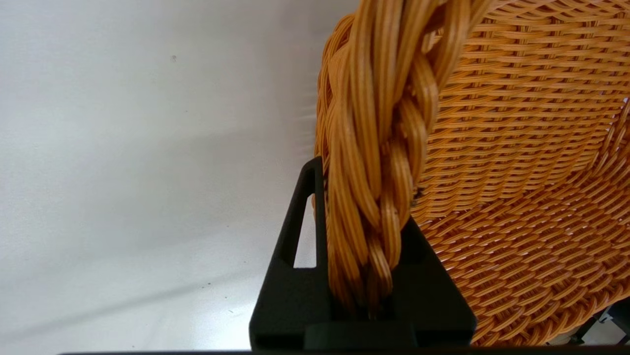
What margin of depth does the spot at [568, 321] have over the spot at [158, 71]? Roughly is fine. Close to 4cm.
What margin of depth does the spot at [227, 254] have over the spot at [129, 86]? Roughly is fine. Close to 7cm.
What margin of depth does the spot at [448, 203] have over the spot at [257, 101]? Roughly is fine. Close to 5cm.
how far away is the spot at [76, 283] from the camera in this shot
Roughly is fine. 17cm, roughly.
